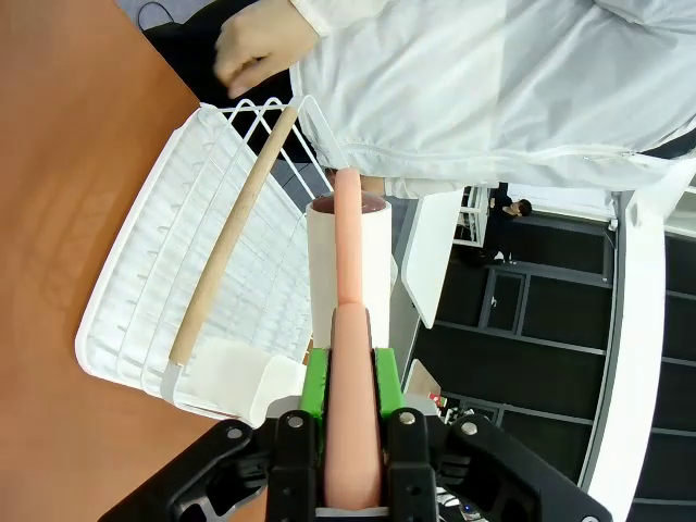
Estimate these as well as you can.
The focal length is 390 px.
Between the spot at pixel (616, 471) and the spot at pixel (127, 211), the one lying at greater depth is the spot at pixel (616, 471).
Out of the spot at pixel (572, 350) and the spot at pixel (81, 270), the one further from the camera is the spot at pixel (572, 350).
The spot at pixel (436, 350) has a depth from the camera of 471.5 centimeters.
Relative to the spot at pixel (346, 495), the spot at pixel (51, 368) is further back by 19.3 centimeters.
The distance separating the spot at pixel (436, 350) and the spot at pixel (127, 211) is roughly 469.3 centimeters.
